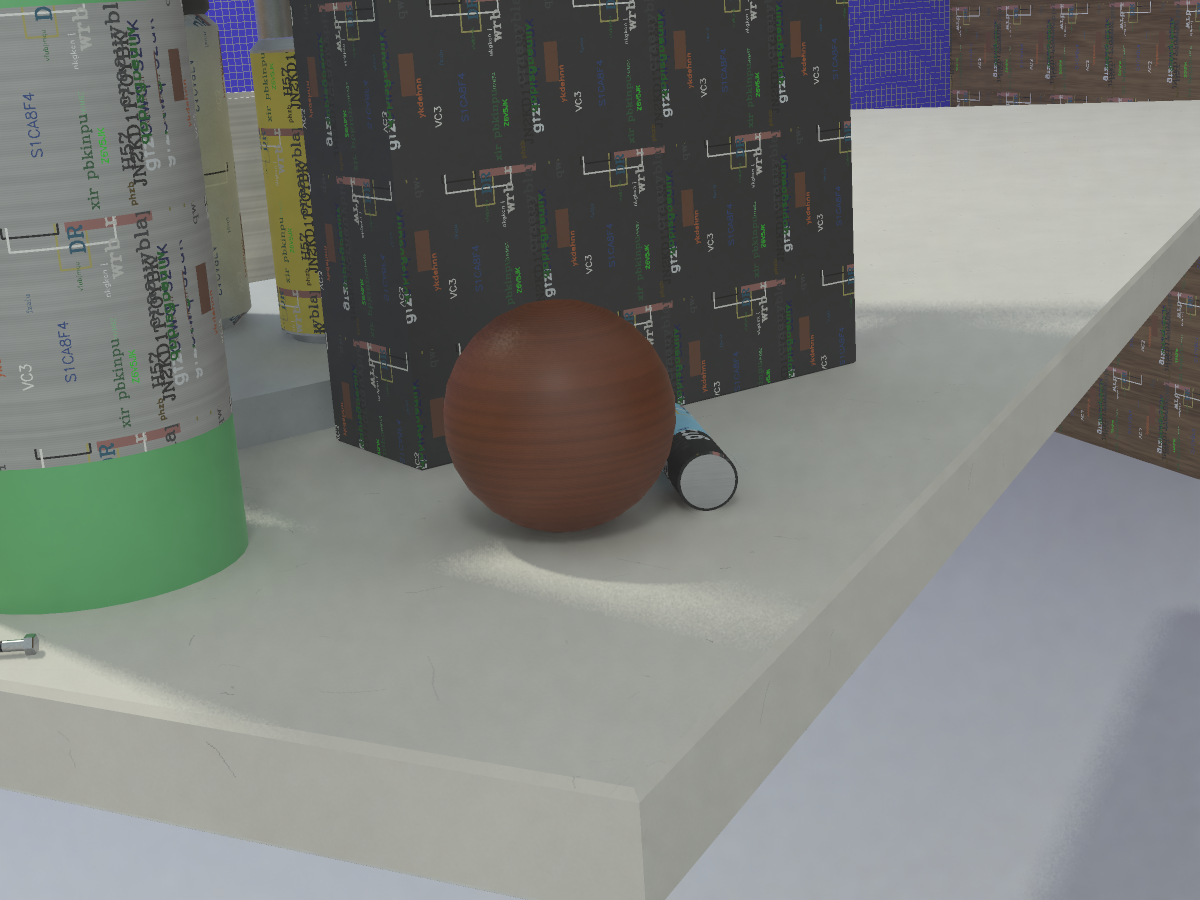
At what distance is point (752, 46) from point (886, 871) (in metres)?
1.508

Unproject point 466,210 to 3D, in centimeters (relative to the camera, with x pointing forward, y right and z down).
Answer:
(54.7, -4.4, -7.9)

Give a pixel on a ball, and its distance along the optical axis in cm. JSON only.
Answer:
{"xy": [559, 415], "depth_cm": 44.5}

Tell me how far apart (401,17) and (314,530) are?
16.2 centimetres

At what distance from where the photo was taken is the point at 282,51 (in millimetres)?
650

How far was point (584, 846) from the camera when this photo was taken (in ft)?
1.088

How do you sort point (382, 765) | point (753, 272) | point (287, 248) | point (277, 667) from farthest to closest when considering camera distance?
point (287, 248), point (753, 272), point (277, 667), point (382, 765)

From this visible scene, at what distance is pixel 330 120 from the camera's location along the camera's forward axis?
554 mm

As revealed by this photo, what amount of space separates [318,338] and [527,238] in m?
0.150

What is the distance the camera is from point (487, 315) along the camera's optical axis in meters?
0.559

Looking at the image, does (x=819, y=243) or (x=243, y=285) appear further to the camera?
(x=243, y=285)

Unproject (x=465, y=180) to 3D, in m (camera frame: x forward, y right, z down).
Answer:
(0.545, -0.044, -0.088)

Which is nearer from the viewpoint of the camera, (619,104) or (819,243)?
(619,104)

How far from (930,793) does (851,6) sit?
2158 mm

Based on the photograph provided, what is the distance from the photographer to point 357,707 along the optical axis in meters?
0.370

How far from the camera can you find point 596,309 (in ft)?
1.533

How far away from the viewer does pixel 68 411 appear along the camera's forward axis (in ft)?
1.409

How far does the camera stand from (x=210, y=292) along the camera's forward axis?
46.1 cm
